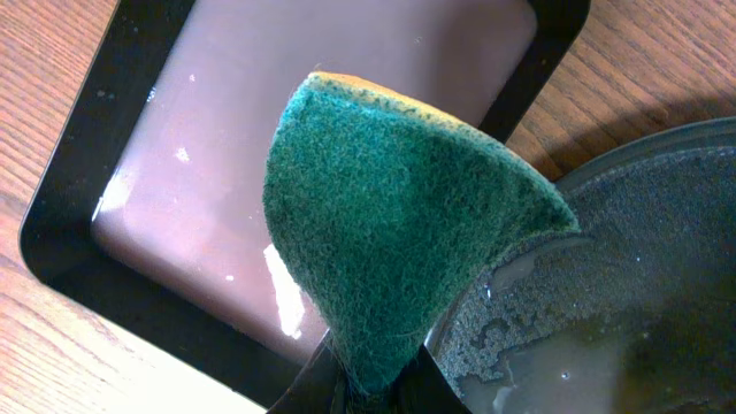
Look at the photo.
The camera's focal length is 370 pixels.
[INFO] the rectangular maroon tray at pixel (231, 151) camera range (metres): 0.221
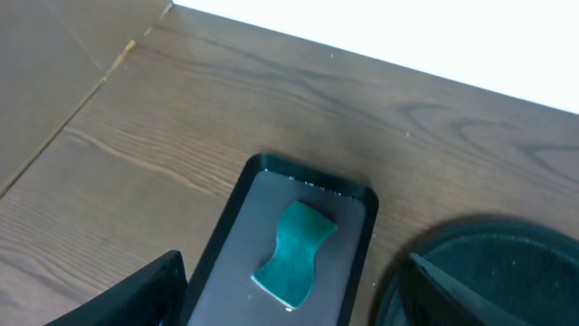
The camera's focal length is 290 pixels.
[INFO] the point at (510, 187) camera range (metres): 0.430
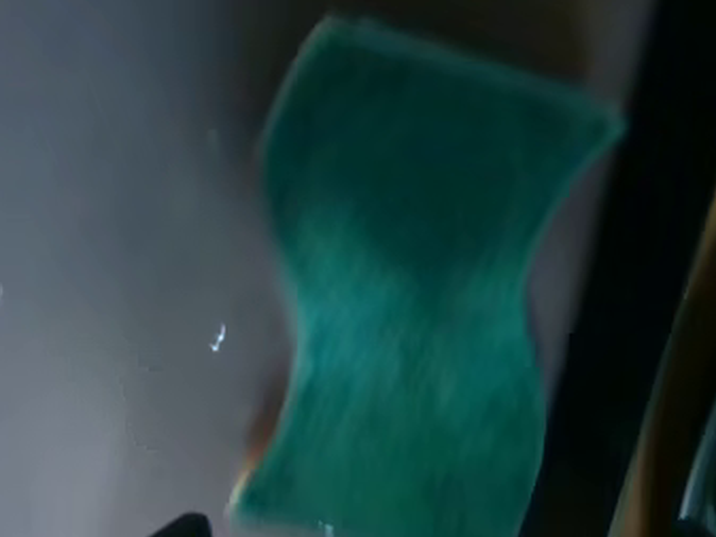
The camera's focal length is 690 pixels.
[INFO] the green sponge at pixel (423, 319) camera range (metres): 0.153
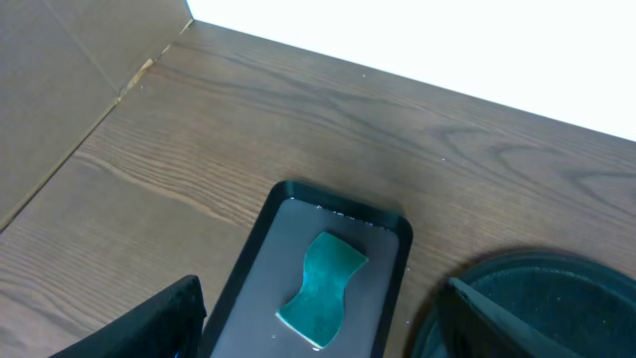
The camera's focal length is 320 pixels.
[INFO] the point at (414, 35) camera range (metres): 0.489
